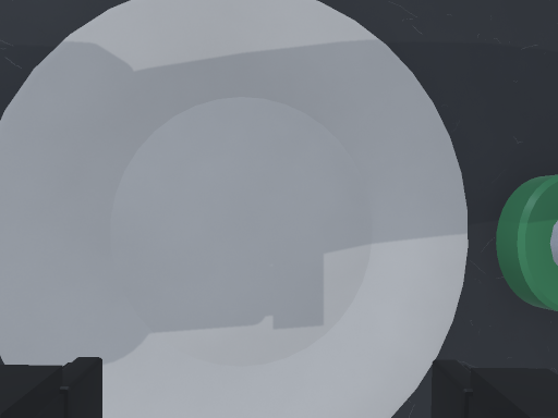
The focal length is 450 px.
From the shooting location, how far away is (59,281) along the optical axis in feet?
0.671

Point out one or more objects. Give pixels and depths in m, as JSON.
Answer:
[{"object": "plate", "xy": [230, 213], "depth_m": 0.238}]

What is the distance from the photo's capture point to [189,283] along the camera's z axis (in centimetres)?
23.0

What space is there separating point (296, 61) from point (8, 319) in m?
0.184

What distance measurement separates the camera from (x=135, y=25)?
0.211 m

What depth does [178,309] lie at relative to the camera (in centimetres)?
22.8

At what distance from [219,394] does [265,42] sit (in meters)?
0.182

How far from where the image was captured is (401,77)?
0.253m

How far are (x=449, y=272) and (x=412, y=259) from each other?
22mm

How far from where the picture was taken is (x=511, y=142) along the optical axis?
30.1 centimetres

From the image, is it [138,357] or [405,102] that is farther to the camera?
[405,102]

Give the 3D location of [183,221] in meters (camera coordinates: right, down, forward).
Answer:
(-0.048, 0.006, 0.230)

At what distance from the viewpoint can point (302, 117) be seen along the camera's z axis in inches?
9.90

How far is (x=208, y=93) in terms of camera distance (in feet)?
0.769

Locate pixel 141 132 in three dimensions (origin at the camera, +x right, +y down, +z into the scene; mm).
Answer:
(-68, -38, 223)

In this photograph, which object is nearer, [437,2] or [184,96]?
[184,96]

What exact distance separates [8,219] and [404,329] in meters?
0.206
